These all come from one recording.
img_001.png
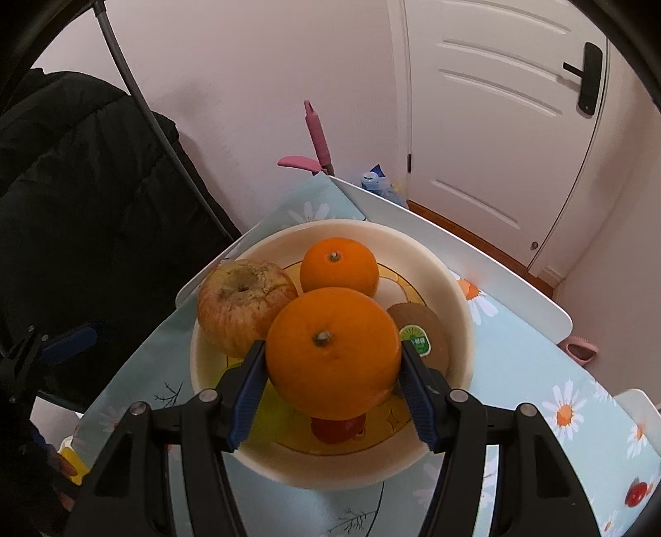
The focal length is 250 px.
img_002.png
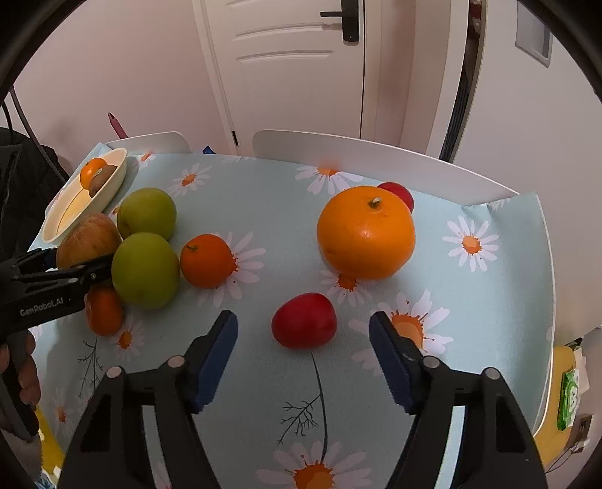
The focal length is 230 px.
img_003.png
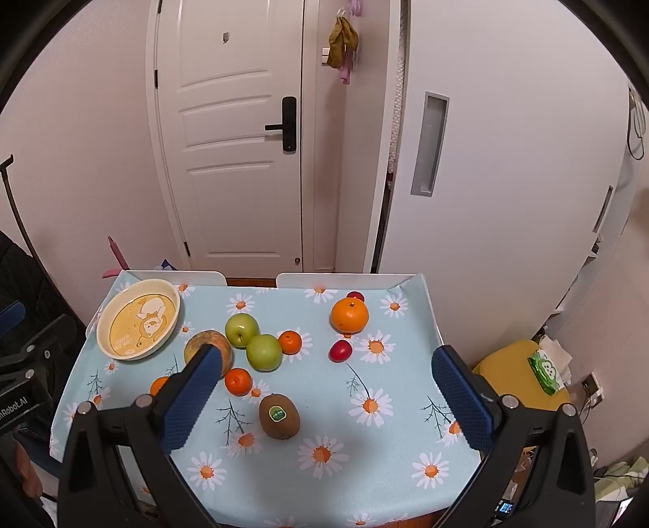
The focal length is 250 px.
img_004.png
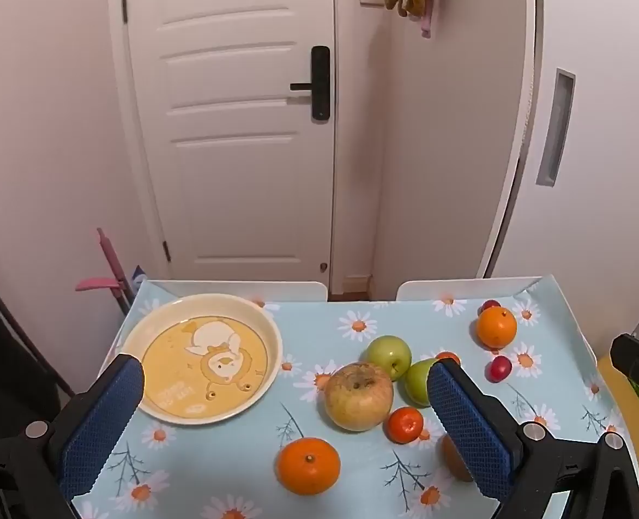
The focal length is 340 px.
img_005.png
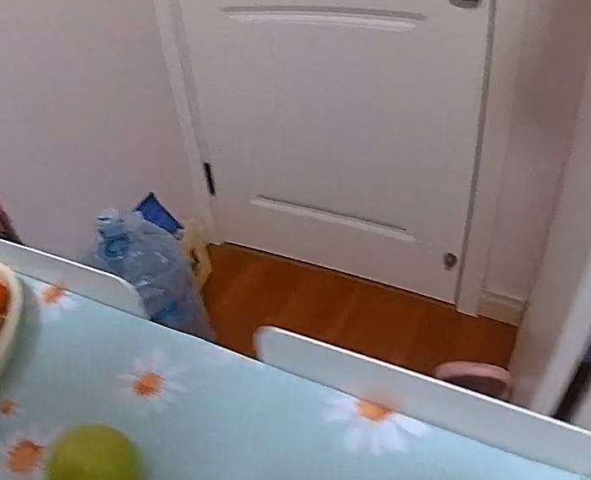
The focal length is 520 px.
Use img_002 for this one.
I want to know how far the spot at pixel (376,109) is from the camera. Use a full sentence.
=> The spot at pixel (376,109) lies at roughly 83.5 centimetres from the camera.
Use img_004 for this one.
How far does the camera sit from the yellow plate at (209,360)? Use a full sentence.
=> In camera coordinates, the yellow plate at (209,360) has a depth of 38.9 centimetres.
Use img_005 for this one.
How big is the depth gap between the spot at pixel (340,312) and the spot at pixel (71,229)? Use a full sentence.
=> The distance from the camera to the spot at pixel (340,312) exceeds that to the spot at pixel (71,229) by 22.4 centimetres.
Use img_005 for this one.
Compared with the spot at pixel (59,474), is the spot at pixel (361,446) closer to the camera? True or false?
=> False
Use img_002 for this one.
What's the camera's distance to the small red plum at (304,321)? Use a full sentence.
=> The scene depth at the small red plum at (304,321) is 11.2 centimetres.
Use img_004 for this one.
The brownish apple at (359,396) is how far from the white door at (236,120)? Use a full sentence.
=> Measured in 3D, the distance from the white door at (236,120) to the brownish apple at (359,396) is 110.3 centimetres.
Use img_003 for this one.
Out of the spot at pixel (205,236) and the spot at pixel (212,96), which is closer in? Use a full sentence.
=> Between the spot at pixel (212,96) and the spot at pixel (205,236), the nearer to the camera turns out to be the spot at pixel (212,96).
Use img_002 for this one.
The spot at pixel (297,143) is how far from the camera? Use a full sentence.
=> The spot at pixel (297,143) lies at roughly 19.9 centimetres from the camera.
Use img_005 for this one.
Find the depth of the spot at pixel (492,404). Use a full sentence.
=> From the lens, the spot at pixel (492,404) is about 25.1 centimetres away.
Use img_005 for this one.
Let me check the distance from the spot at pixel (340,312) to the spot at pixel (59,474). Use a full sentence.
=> Measured in 3D, the distance from the spot at pixel (340,312) to the spot at pixel (59,474) is 120.0 centimetres.
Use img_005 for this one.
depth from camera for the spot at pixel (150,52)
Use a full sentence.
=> The z-distance from the camera to the spot at pixel (150,52) is 127.0 centimetres.
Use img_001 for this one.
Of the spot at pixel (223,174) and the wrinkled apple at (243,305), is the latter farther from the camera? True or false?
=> False
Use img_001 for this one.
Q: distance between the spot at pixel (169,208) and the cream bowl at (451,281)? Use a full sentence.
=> distance from the spot at pixel (169,208) to the cream bowl at (451,281) is roughly 45.4 centimetres
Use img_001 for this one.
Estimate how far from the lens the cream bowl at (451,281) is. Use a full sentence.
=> The cream bowl at (451,281) has a depth from the camera of 16.4 centimetres.
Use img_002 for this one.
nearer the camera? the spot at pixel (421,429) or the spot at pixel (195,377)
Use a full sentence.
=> Between the spot at pixel (195,377) and the spot at pixel (421,429), the nearer to the camera turns out to be the spot at pixel (421,429).
